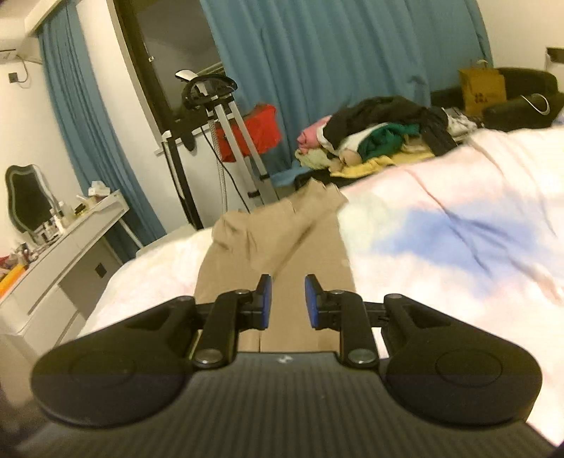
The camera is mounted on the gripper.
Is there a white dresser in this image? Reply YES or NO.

YES.

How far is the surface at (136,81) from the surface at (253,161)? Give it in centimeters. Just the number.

107.9

